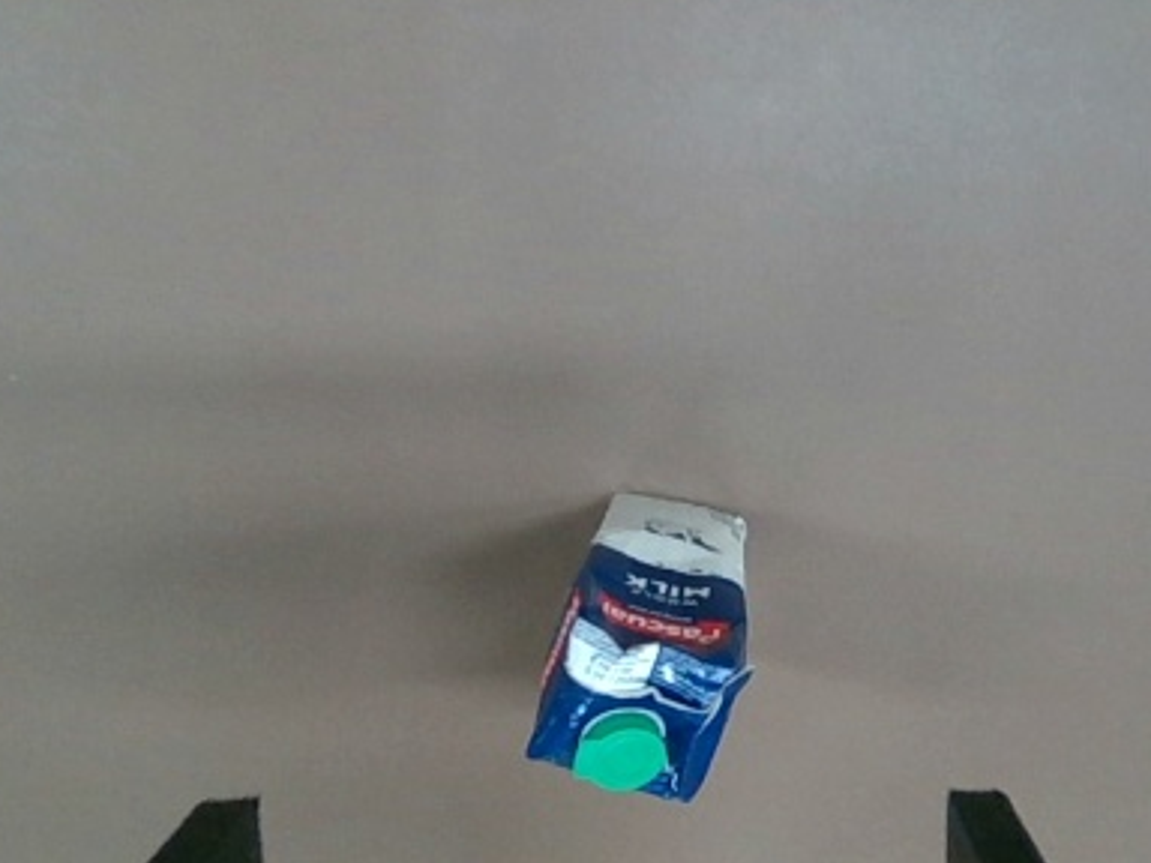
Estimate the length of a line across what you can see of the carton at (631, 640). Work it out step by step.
True span ≈ 7.5 cm
Edges: (564, 621), (751, 674)
Span in the image = sqrt((751 - 564)^2 + (674 - 621)^2) = 194 px
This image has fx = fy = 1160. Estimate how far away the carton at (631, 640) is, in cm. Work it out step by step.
Depth = focal length * true span / span in the image = 1160 * 7.5 / 194 = 44.8 cm
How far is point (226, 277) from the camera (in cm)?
60.5
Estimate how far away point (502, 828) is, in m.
0.66
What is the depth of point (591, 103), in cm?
59.0
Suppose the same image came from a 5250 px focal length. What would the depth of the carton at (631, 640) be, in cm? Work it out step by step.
Depth = focal length * true span / span in the image = 5250 * 7.5 / 194 = 203.0 cm
